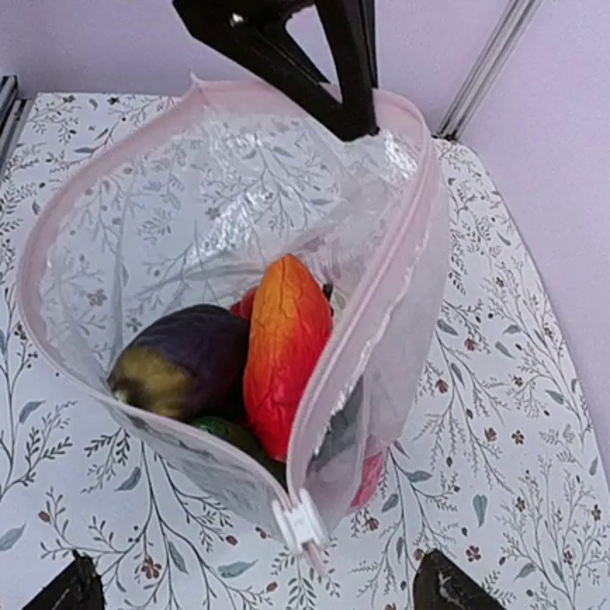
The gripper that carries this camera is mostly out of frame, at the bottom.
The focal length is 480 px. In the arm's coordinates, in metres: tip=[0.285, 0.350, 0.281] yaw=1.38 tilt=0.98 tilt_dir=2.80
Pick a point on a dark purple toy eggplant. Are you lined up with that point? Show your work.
Dark purple toy eggplant: pixel (179, 371)
Spot straight below the gripper: (177, 583)
Gap right in the picture ≈ -0.015 m
Gap up in the picture ≈ 0.087 m
Picture right, in the arm's axes = (cos(yaw), sin(yaw)) = (cos(1.38), sin(1.38)) = (0.190, 0.982)
Picture up, in the arm's axes = (-sin(yaw), cos(yaw)) = (-0.982, 0.190)
Move = gap right × picture right + gap up × picture up = -0.015 × (0.190, 0.982) + 0.087 × (-0.982, 0.190) = (-0.088, 0.002) m
Target = tip + move = (0.285, 0.350) + (-0.088, 0.002) = (0.197, 0.352) m
Distance to move = √((-0.088)² + 0.002²) = 0.088 m
Lined up (within 0.02 m)? 0.088 ≥ 0.02, so no
